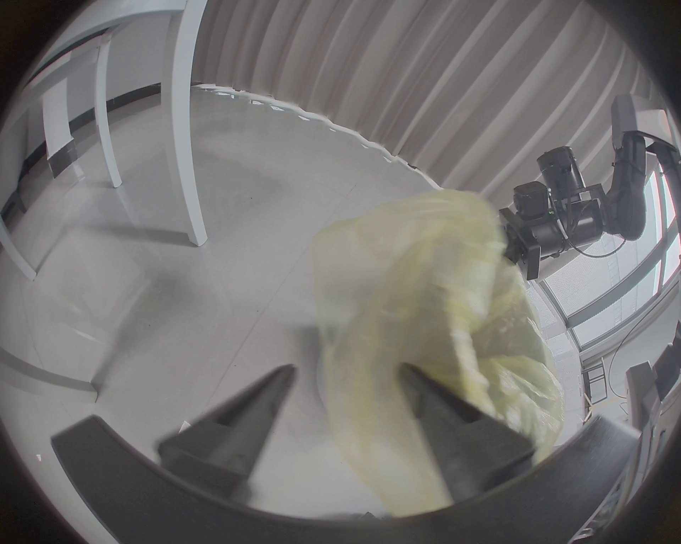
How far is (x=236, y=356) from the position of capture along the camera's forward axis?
0.232m

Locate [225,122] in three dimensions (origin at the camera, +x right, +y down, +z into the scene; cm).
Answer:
(-50.7, -66.7, 58.0)

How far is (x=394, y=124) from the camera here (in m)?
0.871

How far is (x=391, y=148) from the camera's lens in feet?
3.170

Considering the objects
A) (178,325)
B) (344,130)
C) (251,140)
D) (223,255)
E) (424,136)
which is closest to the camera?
(178,325)

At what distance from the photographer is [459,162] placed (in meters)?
0.869

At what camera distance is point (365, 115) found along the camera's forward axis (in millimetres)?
889

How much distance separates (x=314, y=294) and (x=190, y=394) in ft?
0.841

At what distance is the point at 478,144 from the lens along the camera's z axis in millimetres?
748

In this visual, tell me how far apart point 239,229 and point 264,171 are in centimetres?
24.5

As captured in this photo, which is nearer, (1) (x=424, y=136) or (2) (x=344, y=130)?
(1) (x=424, y=136)

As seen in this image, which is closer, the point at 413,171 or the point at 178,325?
the point at 178,325

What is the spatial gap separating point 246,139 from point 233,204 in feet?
1.303

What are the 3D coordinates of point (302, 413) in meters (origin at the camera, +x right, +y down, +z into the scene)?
(-0.056, 0.204, 0.225)

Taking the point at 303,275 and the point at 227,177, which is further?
the point at 227,177

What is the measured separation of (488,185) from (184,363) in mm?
1461

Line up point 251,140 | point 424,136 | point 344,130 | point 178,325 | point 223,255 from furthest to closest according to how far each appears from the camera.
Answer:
1. point 344,130
2. point 424,136
3. point 251,140
4. point 223,255
5. point 178,325

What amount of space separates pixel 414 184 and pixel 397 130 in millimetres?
366

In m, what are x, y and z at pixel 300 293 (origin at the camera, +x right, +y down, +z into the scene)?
(-0.073, 0.036, 0.328)

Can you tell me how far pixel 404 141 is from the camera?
2.991 feet

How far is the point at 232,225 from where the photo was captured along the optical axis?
342mm

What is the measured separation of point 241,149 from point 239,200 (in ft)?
0.930

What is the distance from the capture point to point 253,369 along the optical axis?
0.233m
